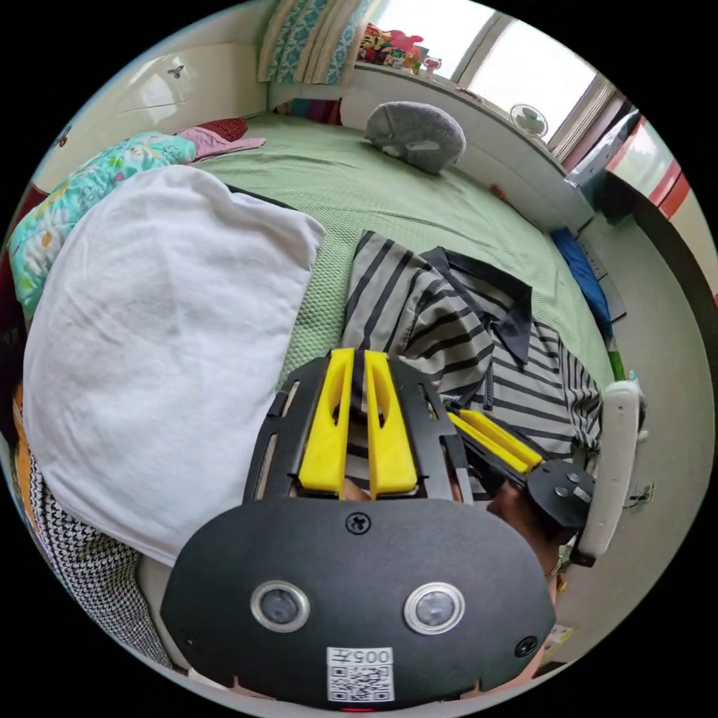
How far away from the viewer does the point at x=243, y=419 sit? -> The point at x=243, y=419 sits about 14.6 cm away.
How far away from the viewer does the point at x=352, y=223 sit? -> The point at x=352, y=223 sits about 36.5 cm away.
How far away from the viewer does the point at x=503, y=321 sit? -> The point at x=503, y=321 sits about 36.9 cm away.
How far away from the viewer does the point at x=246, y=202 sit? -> The point at x=246, y=202 sits about 17.1 cm away.
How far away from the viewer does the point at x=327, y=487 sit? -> The point at x=327, y=487 sits about 6.1 cm away.
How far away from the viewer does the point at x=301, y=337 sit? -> The point at x=301, y=337 sits about 26.3 cm away.
